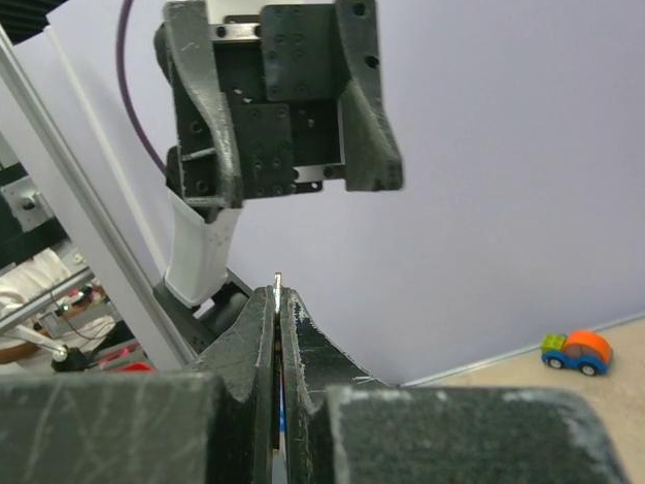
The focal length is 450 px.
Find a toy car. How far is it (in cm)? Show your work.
Pixel: (581, 352)
Edges: (573, 369), (581, 330)
Apparent span = √((581 − 573)² + (369 − 330)²) = 40 px
True span ≈ 6.5 cm
Distance = focal length × true span / apparent span = 450 × 6.5 / 40 = 73.1 cm
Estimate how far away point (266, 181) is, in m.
0.25
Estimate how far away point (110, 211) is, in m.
0.93
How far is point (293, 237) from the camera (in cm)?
85.2
